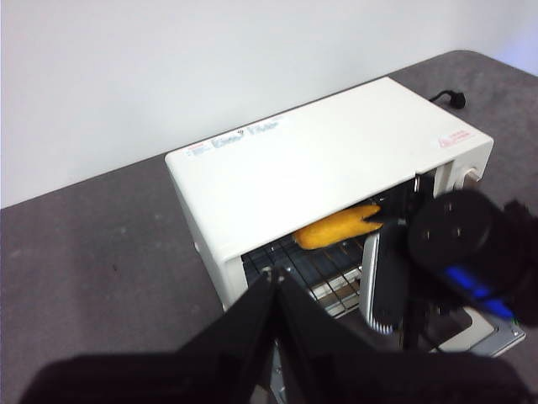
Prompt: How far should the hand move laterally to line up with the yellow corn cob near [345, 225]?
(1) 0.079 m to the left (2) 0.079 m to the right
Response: 2

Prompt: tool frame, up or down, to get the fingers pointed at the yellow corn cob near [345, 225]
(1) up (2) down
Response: 2

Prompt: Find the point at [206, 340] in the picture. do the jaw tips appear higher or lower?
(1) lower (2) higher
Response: 2

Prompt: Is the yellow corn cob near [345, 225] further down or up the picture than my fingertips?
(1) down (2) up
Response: 2

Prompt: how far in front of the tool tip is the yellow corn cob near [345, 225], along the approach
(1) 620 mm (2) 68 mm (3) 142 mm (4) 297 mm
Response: 4

